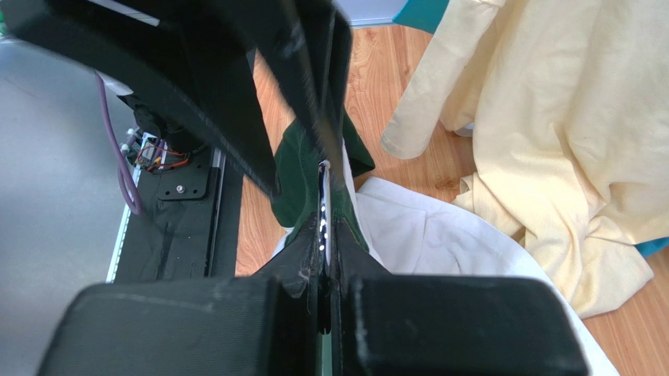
Prompt: Which sits in front relative to the camera, the surface at (382,83) or the surface at (287,81)?
Response: surface at (287,81)

Prompt: distance camera the surface at (256,219)
Answer in m.
Response: 0.458

Prompt: I want the one farther from the camera, the surface at (140,108) or the surface at (600,74).
Response: surface at (140,108)

Prompt: Which is nearest the camera out of the surface at (168,279) and the surface at (53,69)?
Response: surface at (168,279)

Prompt: distance from the surface at (256,219) to the surface at (382,83) in m?
Response: 0.296

Prompt: What's the length of the vector from the surface at (287,81) to the surface at (600,74) in m?
Response: 0.302

